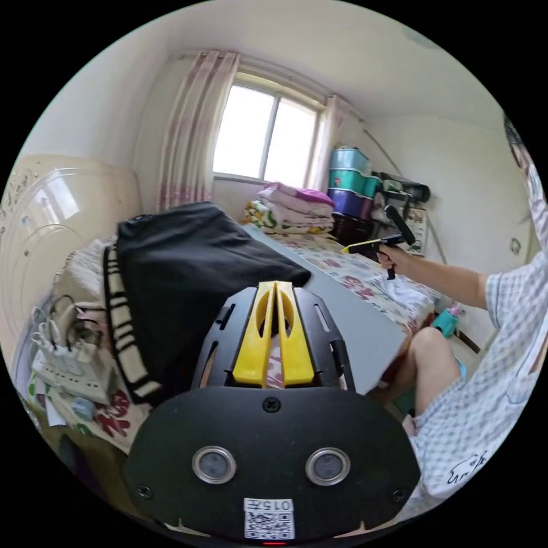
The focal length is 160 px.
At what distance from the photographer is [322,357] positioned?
67 millimetres

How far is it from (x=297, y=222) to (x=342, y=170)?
4.752ft

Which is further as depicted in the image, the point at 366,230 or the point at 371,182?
the point at 366,230

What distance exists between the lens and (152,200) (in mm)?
1607

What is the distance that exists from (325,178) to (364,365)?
286.5 centimetres

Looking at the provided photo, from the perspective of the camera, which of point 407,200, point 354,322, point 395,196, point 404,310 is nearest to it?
point 354,322

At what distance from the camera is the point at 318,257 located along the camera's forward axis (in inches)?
54.14

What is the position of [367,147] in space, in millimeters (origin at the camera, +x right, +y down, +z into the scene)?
(1954, -2789, 2355)

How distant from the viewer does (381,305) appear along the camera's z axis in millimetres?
848

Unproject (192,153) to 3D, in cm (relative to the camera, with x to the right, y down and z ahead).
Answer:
(-104.8, -158.3, 148.6)

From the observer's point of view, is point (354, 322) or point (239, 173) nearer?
point (354, 322)

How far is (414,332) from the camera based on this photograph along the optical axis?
2.310ft

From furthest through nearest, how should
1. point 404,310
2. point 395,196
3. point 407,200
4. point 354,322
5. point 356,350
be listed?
point 395,196 → point 407,200 → point 404,310 → point 354,322 → point 356,350

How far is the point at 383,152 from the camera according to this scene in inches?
84.97

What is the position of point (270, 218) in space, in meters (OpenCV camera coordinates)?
(-0.047, -0.685, 1.723)

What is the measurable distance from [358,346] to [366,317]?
0.214 metres

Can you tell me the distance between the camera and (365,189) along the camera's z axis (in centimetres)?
227.0

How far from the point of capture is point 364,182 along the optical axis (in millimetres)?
2185

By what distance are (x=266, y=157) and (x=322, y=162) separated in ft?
3.135

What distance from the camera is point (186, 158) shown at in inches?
59.78

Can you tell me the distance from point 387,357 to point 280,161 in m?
3.033

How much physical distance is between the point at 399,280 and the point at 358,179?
1917 mm

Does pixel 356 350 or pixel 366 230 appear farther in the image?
pixel 366 230
